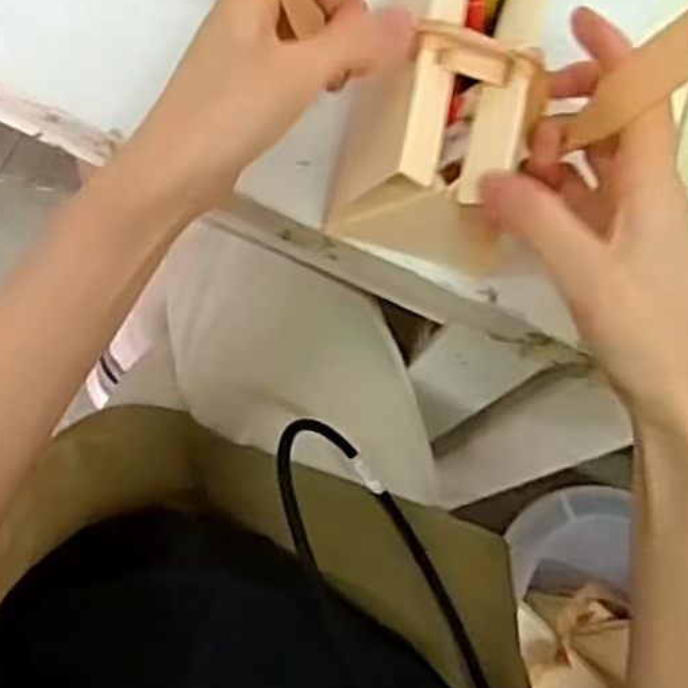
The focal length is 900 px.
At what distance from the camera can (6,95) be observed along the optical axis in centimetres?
40.5

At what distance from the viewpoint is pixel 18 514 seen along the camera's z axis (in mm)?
500

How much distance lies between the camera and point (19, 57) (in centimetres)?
40.8

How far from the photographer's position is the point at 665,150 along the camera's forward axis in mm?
350

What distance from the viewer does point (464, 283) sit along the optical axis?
16.23 inches

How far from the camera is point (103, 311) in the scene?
1.101ft

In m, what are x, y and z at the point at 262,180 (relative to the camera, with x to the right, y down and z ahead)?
(-0.038, -0.077, 0.410)

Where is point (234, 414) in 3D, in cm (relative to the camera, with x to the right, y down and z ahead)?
(-6.2, 3.6, 49.8)

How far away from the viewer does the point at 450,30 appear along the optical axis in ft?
1.185

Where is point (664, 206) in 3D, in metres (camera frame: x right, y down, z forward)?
(0.112, -0.053, 0.348)

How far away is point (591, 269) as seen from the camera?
32.6 centimetres

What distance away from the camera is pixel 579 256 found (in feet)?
1.069
